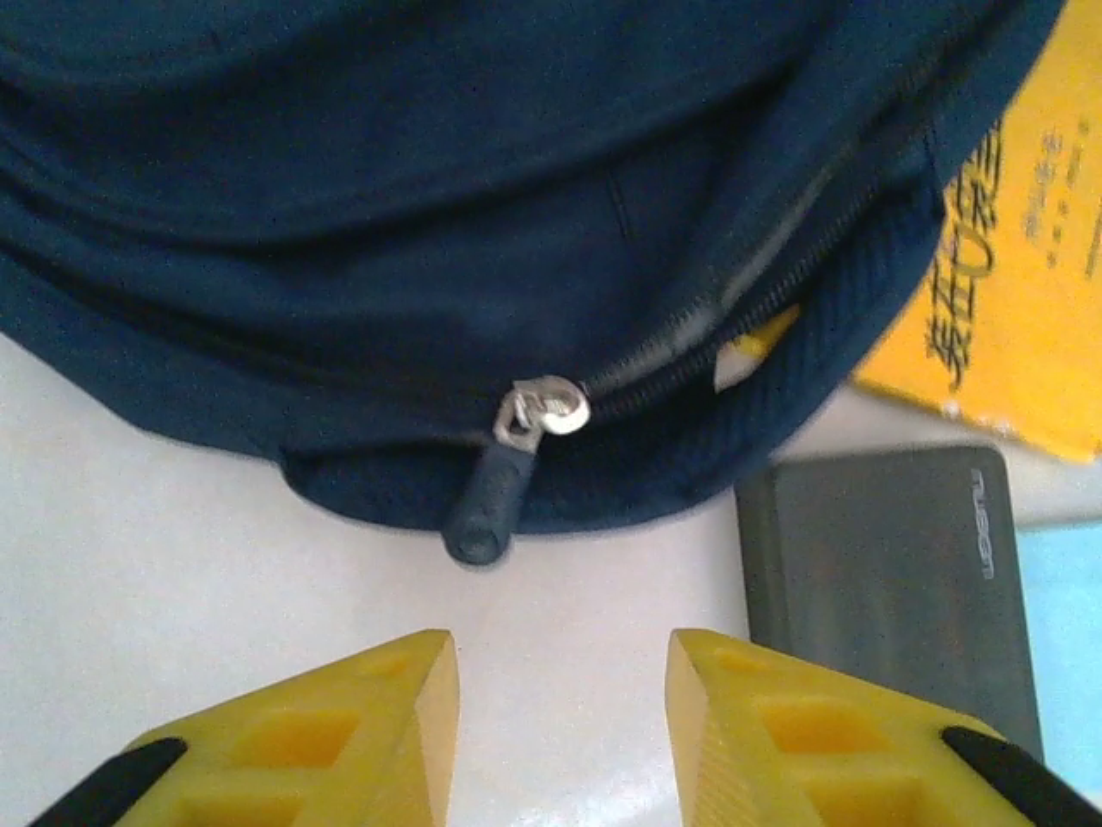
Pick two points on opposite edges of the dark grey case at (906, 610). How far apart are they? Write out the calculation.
True size ≈ 7.3 cm
Edge pixels: (749, 630), (1024, 596)
Size in the image = √((1024 - 749)² + (630 - 596)²) = 277 px
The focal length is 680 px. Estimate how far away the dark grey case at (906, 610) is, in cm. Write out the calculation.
Depth = focal length × true size / size in the image = 680 × 7.3 / 277 = 17.9 cm
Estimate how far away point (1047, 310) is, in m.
0.201
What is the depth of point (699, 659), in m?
0.080
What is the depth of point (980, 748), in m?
0.061
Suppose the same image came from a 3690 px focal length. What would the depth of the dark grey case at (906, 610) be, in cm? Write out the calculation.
Depth = focal length × true size / size in the image = 3690 × 7.3 / 277 = 97.2 cm
